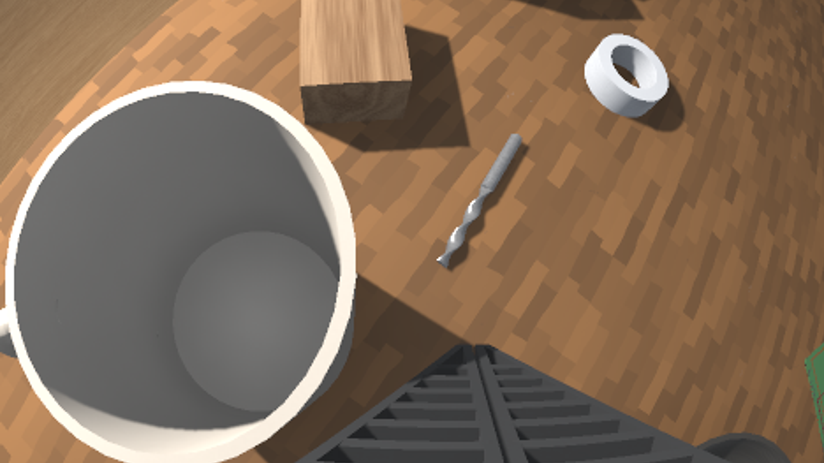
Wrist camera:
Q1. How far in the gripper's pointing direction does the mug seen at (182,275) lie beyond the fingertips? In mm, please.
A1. Approx. 52 mm

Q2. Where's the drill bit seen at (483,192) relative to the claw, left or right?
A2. Right

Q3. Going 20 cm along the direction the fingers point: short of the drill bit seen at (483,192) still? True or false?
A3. False

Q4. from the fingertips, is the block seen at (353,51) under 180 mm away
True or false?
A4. True

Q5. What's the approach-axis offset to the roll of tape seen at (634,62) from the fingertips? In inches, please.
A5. Approx. 6.0 in

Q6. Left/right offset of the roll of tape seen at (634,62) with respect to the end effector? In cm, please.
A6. 11.2 cm to the right

